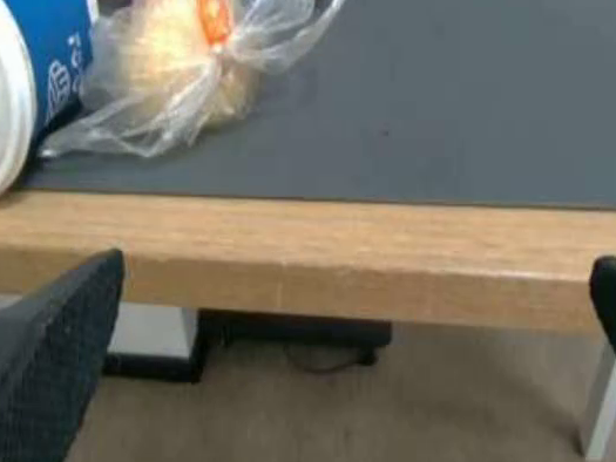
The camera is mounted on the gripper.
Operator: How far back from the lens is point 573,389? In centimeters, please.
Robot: 114.6 cm.
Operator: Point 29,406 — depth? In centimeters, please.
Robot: 7.7 cm.
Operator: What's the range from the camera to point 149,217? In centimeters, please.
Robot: 26.0 cm.
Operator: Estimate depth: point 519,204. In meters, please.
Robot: 0.255 m.
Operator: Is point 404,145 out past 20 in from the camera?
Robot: No.
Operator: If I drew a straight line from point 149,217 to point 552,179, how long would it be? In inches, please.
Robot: 7.4 in.
